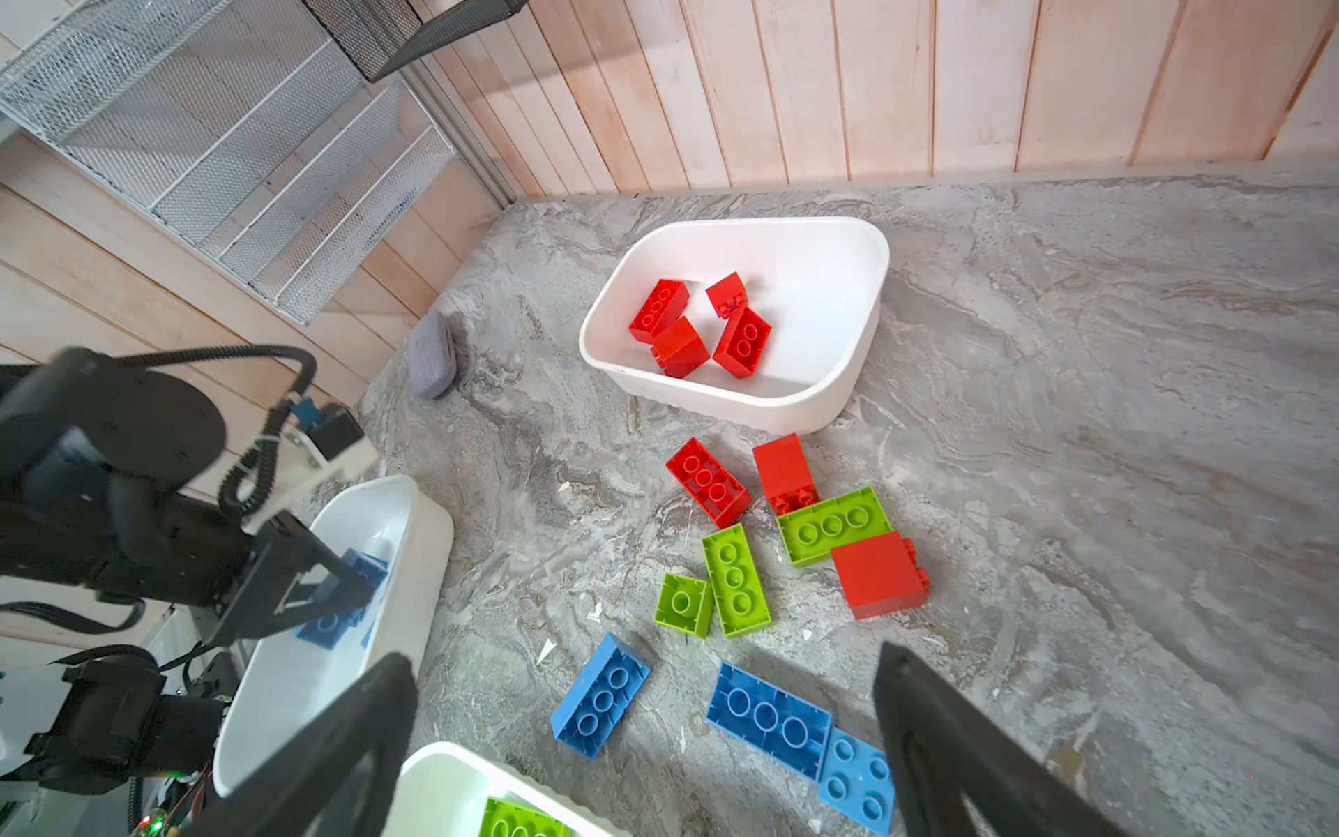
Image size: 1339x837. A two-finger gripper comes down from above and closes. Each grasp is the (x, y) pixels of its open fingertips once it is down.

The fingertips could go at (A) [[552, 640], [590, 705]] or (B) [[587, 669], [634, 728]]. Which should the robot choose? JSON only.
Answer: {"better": "B", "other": "finger_hits_object"}

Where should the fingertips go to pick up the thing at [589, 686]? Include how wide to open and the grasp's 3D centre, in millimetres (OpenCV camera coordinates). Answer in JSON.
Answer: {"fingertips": [[582, 661], [645, 730]], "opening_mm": 64, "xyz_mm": [-17, 179, 315]}

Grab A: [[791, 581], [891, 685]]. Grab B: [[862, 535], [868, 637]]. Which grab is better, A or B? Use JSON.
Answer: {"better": "B", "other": "slips"}

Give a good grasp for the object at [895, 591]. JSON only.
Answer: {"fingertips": [[864, 534], [902, 632]]}

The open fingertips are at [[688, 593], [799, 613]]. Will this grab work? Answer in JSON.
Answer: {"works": false, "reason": "finger_hits_object"}

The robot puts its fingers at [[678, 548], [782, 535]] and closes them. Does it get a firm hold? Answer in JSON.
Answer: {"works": false, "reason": "blocked"}

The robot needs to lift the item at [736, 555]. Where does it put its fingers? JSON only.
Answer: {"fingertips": [[690, 544], [768, 542]]}

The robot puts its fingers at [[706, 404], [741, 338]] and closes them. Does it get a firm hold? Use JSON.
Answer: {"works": false, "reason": "finger_hits_object"}

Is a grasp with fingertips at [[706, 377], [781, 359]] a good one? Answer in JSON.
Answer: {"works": true}

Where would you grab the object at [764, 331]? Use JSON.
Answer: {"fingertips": [[732, 398], [768, 312]]}

